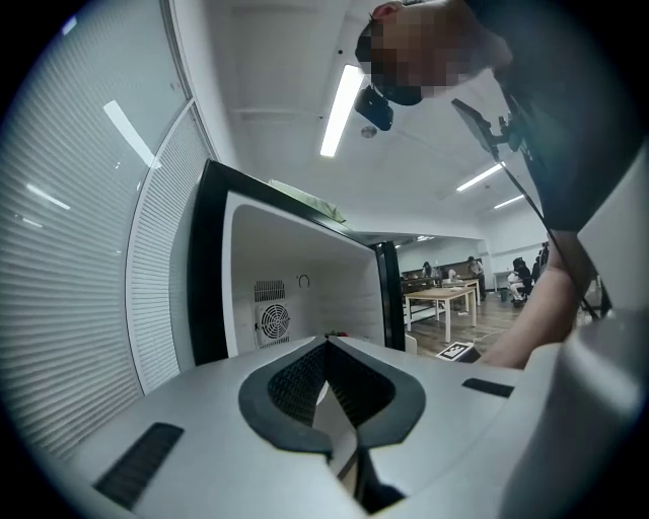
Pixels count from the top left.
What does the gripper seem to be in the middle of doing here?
Reaching toward an open box-like appliance

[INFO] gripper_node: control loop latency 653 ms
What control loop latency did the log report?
The log reported a control loop latency of 653 ms.

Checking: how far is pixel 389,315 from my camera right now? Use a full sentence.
Pixel 389,315 appears at a camera distance of 38.7 centimetres.

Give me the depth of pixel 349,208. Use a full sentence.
Judging by eye, pixel 349,208 is 311.2 centimetres from the camera.

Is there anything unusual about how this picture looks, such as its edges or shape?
It has strong wide-angle distortion with dark corners, and the person's face is pixelated.

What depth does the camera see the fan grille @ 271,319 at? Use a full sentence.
Measured from the camera, the fan grille @ 271,319 is 33.5 centimetres away.

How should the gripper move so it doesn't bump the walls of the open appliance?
Go in slowly, centred in the opening

